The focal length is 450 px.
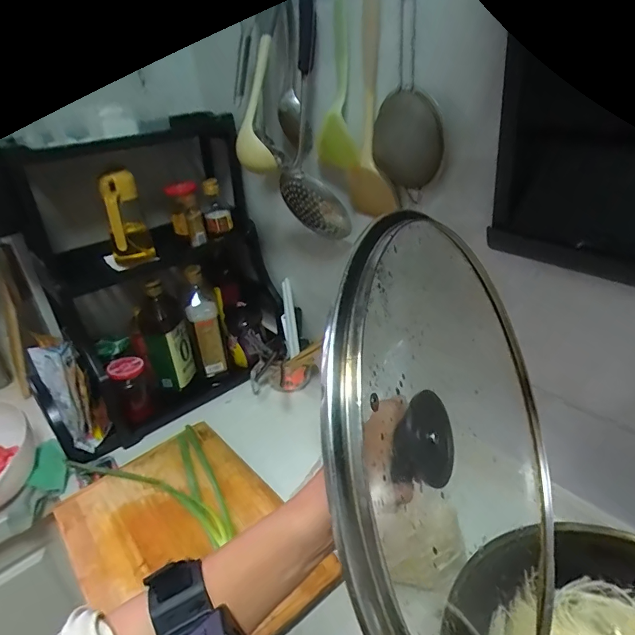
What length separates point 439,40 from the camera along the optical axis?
0.550 m

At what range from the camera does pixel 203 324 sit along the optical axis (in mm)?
930

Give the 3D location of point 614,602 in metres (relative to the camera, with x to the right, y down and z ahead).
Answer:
(0.314, 0.301, 0.480)

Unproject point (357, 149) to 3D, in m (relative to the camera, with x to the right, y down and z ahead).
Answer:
(0.062, -0.257, 0.696)

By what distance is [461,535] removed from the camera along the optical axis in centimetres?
57.1

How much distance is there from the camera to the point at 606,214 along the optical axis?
57.2 centimetres

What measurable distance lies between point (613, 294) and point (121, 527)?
753 mm

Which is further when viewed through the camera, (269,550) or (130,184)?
(130,184)

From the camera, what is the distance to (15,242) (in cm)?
72.8

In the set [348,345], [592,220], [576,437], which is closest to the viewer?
[348,345]

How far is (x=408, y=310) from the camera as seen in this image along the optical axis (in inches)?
13.38

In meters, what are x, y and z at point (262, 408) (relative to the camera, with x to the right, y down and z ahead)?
(-0.123, 0.202, 1.011)

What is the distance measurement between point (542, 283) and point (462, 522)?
1.048 feet

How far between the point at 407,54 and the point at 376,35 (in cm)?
5.6

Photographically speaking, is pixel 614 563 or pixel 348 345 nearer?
pixel 348 345

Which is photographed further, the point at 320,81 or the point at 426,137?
the point at 320,81

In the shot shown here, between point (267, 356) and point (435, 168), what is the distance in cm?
53.4

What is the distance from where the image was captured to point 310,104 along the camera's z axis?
2.388ft

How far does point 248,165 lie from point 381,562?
656 mm

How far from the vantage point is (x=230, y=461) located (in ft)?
2.533

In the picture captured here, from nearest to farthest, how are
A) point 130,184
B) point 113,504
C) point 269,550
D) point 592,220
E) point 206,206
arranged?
point 269,550 → point 592,220 → point 113,504 → point 130,184 → point 206,206

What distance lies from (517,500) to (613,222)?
371 millimetres

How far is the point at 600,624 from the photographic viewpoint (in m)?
0.462
